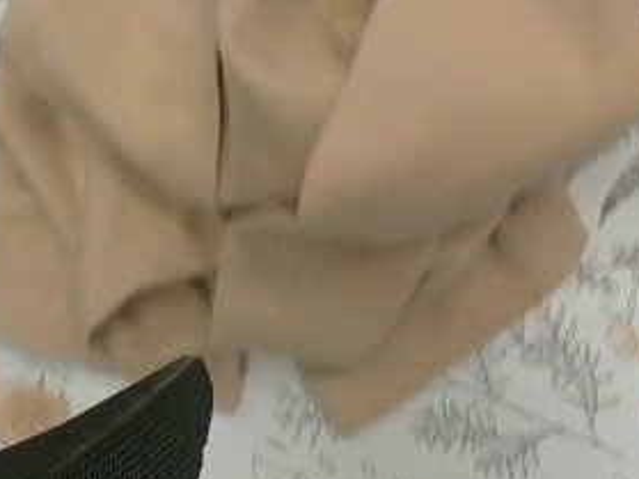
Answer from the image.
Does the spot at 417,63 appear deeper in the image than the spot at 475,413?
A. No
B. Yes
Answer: A
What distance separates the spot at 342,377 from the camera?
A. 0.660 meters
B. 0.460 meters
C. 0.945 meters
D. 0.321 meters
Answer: D
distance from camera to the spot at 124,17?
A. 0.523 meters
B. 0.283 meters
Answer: B
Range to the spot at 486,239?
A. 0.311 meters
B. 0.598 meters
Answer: A
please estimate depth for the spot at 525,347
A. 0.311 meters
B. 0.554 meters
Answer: A
